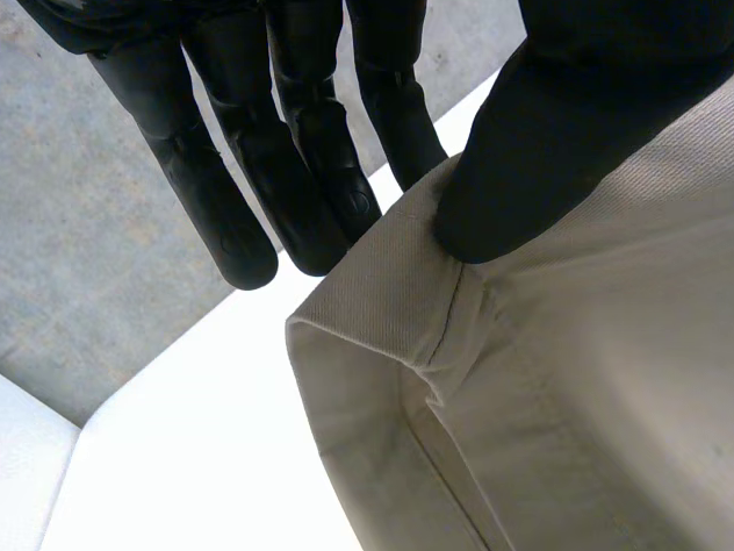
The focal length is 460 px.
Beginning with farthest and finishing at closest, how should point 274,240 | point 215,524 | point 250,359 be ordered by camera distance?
point 274,240 → point 250,359 → point 215,524

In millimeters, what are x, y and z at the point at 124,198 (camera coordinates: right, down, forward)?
(-323, -103, 607)

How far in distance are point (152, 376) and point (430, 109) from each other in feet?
1.901

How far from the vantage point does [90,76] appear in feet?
1.836

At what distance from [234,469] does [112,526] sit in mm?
135

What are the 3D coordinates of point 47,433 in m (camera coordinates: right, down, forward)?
(-0.411, 0.202, 0.580)

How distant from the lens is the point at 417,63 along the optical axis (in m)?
0.710

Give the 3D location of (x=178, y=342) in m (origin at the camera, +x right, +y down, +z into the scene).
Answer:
(-0.274, 0.097, 0.660)

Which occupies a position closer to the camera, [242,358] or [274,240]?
[242,358]

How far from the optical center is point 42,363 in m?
0.620

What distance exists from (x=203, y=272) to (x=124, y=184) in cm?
15.7

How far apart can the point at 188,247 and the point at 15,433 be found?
0.304 meters

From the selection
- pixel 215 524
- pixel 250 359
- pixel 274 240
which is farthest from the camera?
pixel 274 240

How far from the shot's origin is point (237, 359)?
533 millimetres

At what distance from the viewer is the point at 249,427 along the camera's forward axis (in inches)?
17.23

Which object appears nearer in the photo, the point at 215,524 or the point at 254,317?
the point at 215,524

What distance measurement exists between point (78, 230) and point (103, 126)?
140 mm

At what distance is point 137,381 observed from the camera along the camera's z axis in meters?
0.643

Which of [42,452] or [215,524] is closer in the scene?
[215,524]

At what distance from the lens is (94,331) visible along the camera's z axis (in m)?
0.633

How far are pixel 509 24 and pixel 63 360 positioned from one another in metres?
0.856

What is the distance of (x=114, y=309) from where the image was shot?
0.635m

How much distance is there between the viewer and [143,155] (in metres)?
0.602
